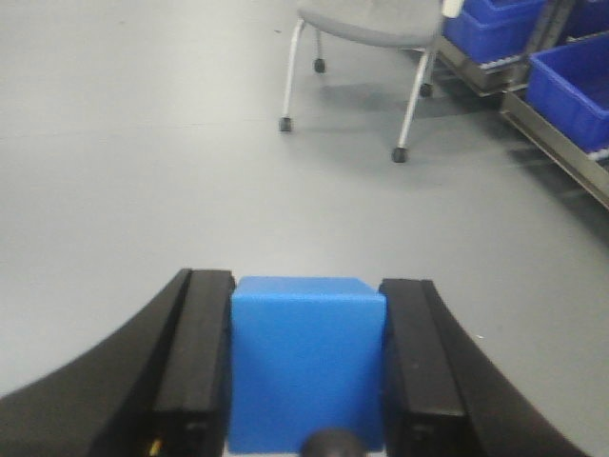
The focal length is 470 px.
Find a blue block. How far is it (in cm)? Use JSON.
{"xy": [306, 362], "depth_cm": 11.0}
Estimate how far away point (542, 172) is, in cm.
168.2
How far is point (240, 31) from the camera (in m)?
2.370
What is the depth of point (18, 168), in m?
1.565
